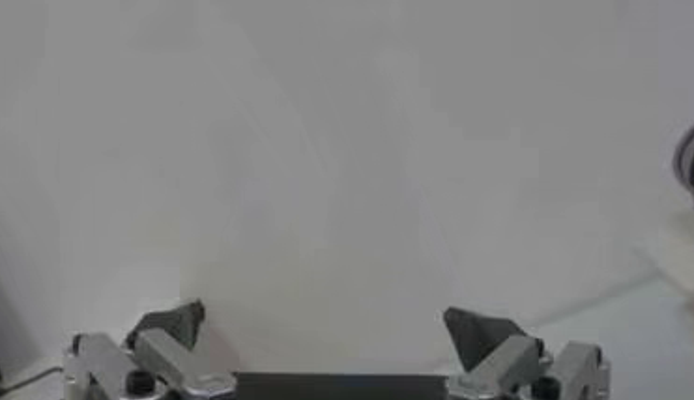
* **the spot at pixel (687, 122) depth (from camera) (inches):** 26.0
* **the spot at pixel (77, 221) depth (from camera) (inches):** 28.7
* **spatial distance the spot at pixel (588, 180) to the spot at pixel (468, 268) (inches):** 6.3
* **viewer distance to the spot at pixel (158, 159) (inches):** 27.7
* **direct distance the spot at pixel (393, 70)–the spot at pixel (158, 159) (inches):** 11.4
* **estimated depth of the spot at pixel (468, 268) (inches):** 28.1
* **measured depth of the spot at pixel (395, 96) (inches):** 26.4
